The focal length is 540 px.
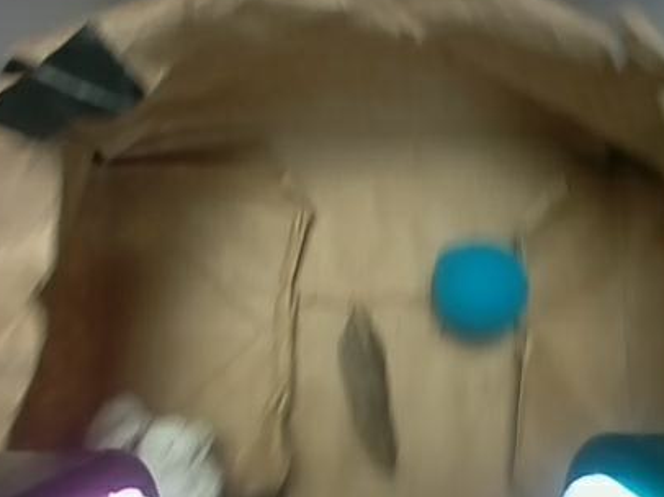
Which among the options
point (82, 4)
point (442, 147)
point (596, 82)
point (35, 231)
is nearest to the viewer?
point (35, 231)

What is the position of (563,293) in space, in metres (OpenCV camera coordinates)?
(0.106, 0.020, 0.244)

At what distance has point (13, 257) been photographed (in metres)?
0.14

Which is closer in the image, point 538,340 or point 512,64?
point 512,64

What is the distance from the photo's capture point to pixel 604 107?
189mm

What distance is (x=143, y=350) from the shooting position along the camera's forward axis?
0.791 ft

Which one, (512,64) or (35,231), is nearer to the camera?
(35,231)

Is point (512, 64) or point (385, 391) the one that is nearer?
point (512, 64)

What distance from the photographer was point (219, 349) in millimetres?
241

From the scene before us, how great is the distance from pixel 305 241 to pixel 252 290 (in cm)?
3.3

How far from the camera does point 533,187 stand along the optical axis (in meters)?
0.25

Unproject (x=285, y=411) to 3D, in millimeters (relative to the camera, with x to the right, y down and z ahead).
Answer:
(-21, 72, 235)

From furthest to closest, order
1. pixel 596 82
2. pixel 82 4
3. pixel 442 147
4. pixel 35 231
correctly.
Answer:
pixel 442 147 → pixel 82 4 → pixel 596 82 → pixel 35 231

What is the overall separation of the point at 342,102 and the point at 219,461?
168 mm

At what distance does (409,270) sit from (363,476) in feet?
0.31

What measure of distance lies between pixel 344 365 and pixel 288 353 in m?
0.03

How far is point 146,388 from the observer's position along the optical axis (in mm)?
237

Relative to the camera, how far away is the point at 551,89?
19.7cm

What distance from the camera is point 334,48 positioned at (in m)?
0.21

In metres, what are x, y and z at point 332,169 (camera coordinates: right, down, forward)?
(0.000, -0.037, 0.255)

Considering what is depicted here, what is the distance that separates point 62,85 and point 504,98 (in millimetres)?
179

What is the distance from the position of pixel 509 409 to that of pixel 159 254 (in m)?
0.17

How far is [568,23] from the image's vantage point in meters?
0.17
